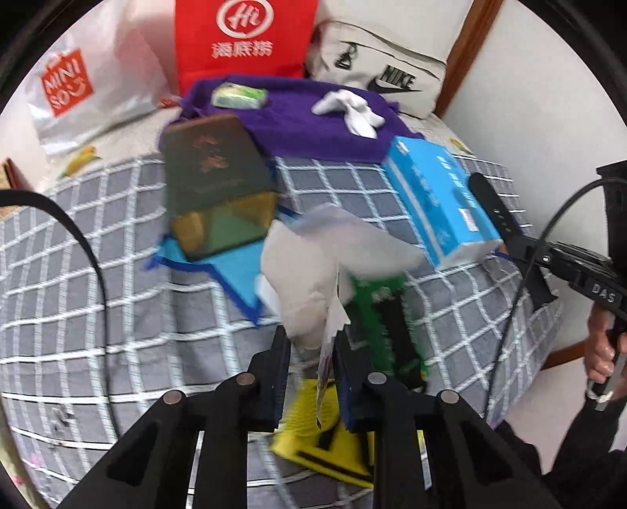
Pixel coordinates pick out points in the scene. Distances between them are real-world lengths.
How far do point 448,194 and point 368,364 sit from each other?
0.206 m

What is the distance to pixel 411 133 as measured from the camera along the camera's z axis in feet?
0.983

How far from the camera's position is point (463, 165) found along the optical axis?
34.6cm

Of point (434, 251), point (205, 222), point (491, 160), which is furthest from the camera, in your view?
point (491, 160)

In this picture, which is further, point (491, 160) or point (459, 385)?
point (491, 160)

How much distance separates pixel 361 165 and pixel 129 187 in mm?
276

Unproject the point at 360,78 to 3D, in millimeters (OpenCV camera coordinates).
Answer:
(96, -364, 337)

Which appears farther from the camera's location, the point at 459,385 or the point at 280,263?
the point at 459,385

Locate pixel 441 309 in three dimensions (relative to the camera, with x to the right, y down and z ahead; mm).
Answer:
(129, 37, 207)

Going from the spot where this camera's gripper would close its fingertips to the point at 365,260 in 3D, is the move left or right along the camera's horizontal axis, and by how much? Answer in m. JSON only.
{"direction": "right", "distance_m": 0.040}

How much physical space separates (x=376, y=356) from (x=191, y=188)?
6.91 inches

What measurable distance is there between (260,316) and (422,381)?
14.3cm

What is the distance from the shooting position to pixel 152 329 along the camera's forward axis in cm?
14.6

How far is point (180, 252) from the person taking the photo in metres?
0.180

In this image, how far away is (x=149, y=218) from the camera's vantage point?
18.5cm

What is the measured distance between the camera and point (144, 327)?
14.5cm

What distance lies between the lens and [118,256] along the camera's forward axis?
0.165m

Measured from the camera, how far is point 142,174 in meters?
0.199

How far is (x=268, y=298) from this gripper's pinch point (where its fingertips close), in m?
0.047

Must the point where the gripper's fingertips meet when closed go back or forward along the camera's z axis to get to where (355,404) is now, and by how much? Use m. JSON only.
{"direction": "back", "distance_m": 0.060}

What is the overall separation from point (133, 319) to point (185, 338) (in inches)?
1.88

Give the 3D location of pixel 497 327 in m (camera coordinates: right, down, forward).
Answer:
(0.213, 0.063, 0.206)

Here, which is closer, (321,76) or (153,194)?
(153,194)

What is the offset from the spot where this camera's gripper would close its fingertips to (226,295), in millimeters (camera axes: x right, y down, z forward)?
(-62, -17, 44)

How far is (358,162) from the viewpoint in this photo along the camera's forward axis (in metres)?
0.281

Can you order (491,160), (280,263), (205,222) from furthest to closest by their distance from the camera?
(491,160)
(205,222)
(280,263)

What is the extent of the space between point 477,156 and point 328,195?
2.079ft
